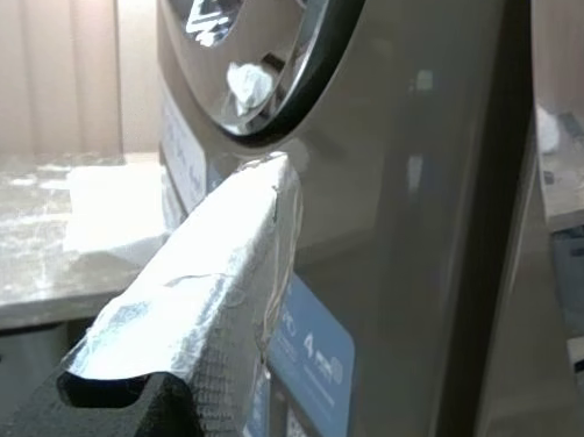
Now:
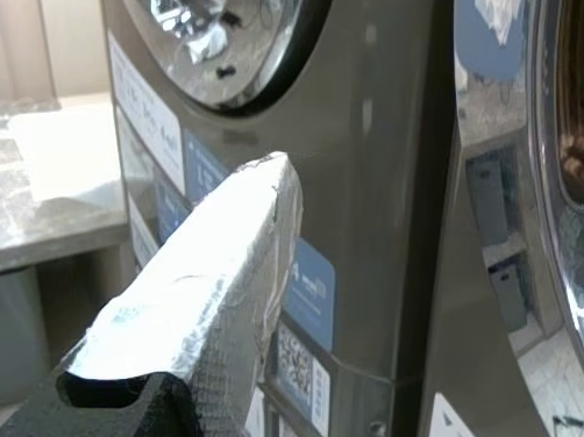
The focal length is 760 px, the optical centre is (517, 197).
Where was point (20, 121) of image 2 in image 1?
[80, 173]
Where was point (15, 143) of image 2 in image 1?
[69, 194]
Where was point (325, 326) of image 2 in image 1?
[338, 423]
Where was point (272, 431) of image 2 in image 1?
out of view
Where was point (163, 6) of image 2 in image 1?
[200, 13]
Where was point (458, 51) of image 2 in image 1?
out of view
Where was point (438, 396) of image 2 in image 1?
out of view
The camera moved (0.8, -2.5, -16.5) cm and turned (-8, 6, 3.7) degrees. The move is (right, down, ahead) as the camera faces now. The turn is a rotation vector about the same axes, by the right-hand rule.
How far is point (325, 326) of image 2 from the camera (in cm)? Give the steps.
In image 1: (338, 423)
Lens distortion: small
Without the rotation = (338, 423) rotated by (8, -6, -3.7) degrees = (271, 330)
Shift in x = 271 - 325 = -54 px
Pixels from centre = 271 - 517 = -246 px
Depth = (focal length * move right - pixels from centre * move ahead) / shift = (760 * 0.8 - (-246) * (-16.5)) / (-54) = (608 - 4059) / (-54) = -3451 / (-54) = 63.9 cm
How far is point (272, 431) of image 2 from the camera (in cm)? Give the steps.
In image 1: out of view, so can't triangulate
Depth: about 80.7 cm
